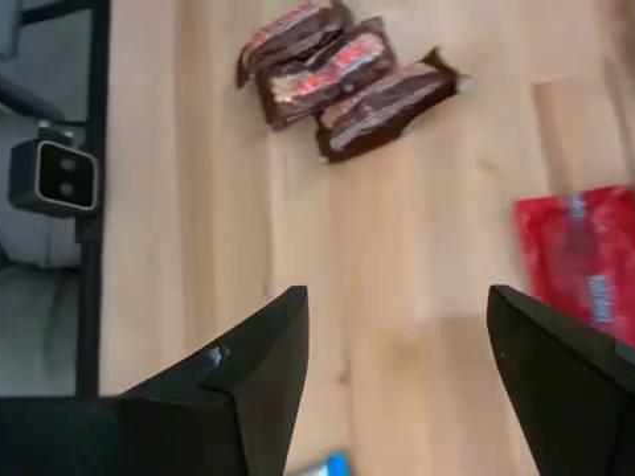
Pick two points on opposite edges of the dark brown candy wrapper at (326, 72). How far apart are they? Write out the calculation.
True size: about 9.4 cm
Edge pixels: (260, 104), (390, 43)
Size in pixels = sqrt((390 - 260)^2 + (104 - 43)^2) = 144 px
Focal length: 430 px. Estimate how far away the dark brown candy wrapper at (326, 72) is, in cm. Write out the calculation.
Depth = focal length * true size / size in pixels = 430 * 9.4 / 144 = 28.1 cm
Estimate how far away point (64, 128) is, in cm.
33.1
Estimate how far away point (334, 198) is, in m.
0.284
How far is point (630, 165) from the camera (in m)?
0.243
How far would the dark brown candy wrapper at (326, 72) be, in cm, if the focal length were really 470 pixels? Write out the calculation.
Depth = focal length * true size / size in pixels = 470 * 9.4 / 144 = 30.7 cm
